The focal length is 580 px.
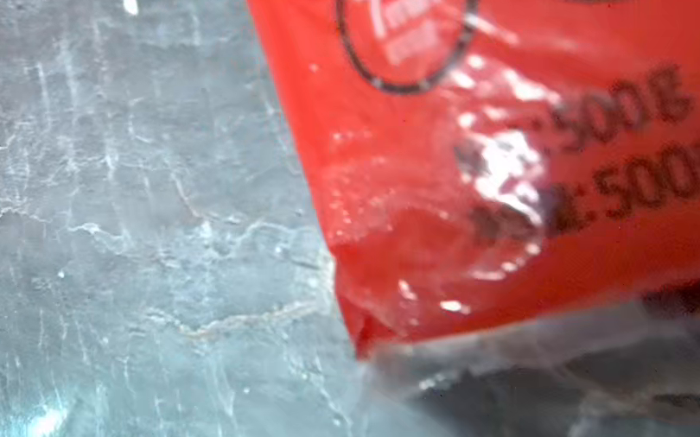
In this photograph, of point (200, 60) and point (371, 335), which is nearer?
point (371, 335)

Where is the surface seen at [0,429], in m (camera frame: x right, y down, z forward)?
(-0.132, 0.075, 0.205)

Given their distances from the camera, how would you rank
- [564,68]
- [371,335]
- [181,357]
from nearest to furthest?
1. [564,68]
2. [371,335]
3. [181,357]

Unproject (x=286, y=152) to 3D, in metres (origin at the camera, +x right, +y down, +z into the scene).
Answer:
(-0.014, -0.013, 0.119)

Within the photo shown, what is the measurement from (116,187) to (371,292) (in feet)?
0.28

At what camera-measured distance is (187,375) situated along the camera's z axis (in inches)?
5.82

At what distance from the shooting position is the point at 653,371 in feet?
0.32

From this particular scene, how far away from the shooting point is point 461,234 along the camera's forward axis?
0.08m

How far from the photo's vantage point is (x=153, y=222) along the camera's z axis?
14.2 centimetres

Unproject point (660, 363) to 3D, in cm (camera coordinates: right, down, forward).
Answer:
(4.4, 1.9, 9.7)

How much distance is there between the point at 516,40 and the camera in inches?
2.70

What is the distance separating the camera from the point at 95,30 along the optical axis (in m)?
0.14

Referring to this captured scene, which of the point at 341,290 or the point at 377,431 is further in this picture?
the point at 377,431

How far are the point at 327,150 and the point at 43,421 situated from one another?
15.9 cm

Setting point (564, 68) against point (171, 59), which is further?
point (171, 59)

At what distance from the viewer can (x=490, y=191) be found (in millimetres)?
76

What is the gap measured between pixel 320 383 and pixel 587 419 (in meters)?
0.05

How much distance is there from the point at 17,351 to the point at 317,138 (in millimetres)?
156

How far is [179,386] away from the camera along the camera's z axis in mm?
150

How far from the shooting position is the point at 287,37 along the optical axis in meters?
0.09

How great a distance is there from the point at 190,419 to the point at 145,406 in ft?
0.06

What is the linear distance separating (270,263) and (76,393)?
9.3cm

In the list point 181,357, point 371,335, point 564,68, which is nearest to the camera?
point 564,68
